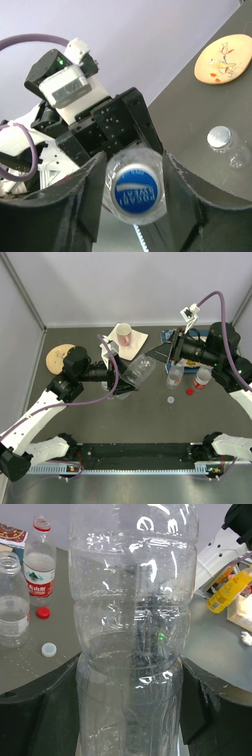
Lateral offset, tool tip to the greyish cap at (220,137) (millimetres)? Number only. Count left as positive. -180
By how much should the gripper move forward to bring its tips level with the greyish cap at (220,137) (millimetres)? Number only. 191
